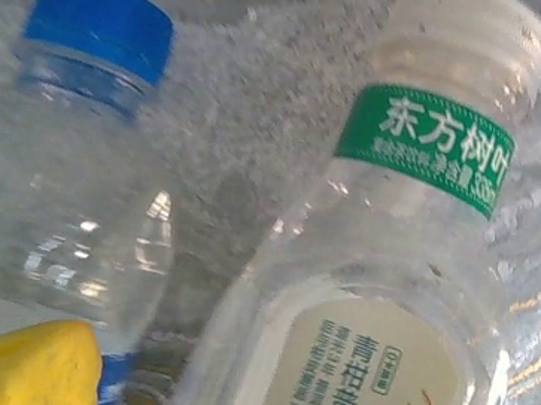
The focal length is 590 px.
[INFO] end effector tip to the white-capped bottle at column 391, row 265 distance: 20 millimeters
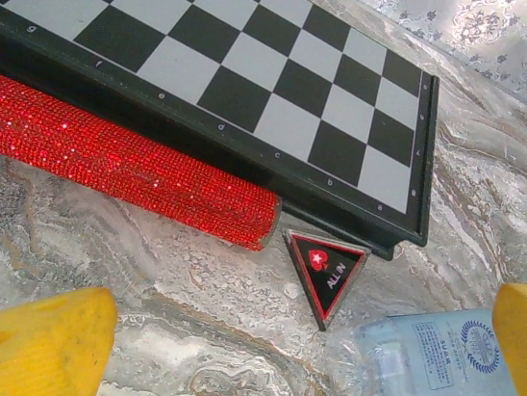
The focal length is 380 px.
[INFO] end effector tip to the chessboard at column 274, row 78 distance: 205 millimeters
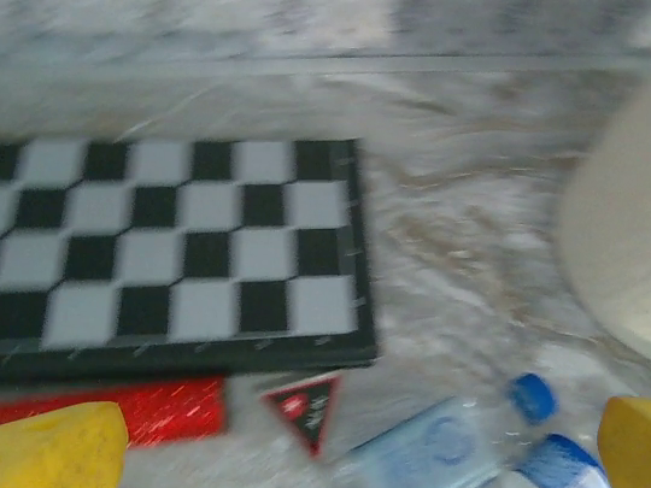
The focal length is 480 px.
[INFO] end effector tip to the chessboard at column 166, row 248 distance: 280 millimeters
